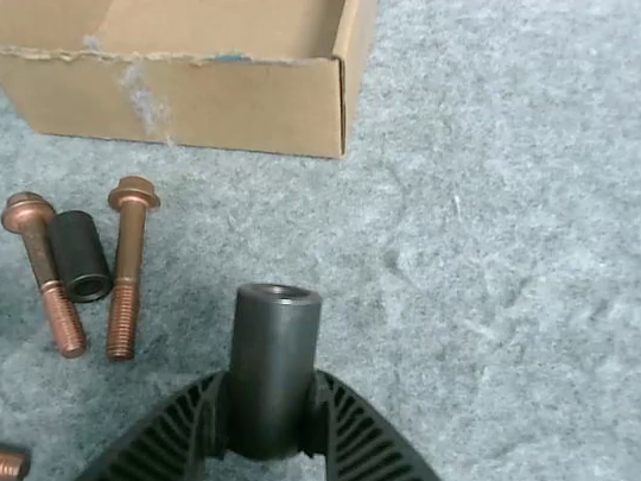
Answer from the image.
### Please tell me how long the spare sleeve is. (Unit: centimeters) Reply in plain English.
Roughly 3.8cm at its longest.

